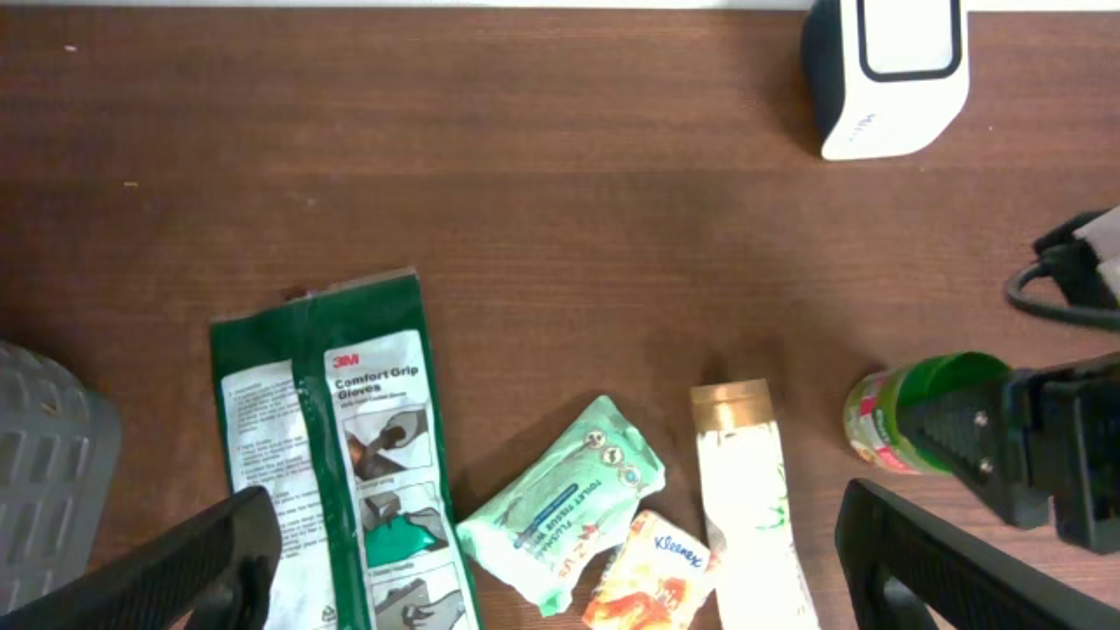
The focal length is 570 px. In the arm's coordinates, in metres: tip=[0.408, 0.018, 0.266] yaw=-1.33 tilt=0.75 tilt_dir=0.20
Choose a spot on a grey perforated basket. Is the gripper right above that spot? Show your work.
Grey perforated basket: at (60, 426)
Where the gripper would land: (540, 494)
Offset right in the image ≈ -0.255 m
Offset up in the image ≈ 0.031 m
Image right, in the arm's axes = (cos(yaw), sin(yaw)) = (cos(-1.33), sin(-1.33)) = (0.238, -0.971)
Image up, in the arm's axes = (-sin(yaw), cos(yaw)) = (0.971, 0.238)
Move = offset right × image right + offset up × image up = -0.255 × (0.238, -0.971) + 0.031 × (0.971, 0.238) = (-0.031, 0.255) m
Target = tip + move = (0.408, 0.018) + (-0.031, 0.255) = (0.377, 0.273) m
Distance to move = √((-0.031)² + 0.255²) = 0.257 m
Lined up (within 0.02 m)? 0.257 ≥ 0.02, so no
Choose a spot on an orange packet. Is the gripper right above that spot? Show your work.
Orange packet: at (655, 585)
Where the gripper would land: (540, 494)
Offset right in the image ≈ 0.068 m
Offset up in the image ≈ -0.051 m
Image right, in the arm's axes = (cos(yaw), sin(yaw)) = (cos(-1.33), sin(-1.33)) = (0.238, -0.971)
Image up, in the arm's axes = (-sin(yaw), cos(yaw)) = (0.971, 0.238)
Move = offset right × image right + offset up × image up = 0.068 × (0.238, -0.971) + (-0.051) × (0.971, 0.238) = (-0.033, -0.078) m
Target = tip + move = (0.408, 0.018) + (-0.033, -0.078) = (0.375, -0.060) m
Distance to move = √((-0.033)² + (-0.078)²) = 0.085 m
Lined up (within 0.02 m)? 0.085 ≥ 0.02, so no
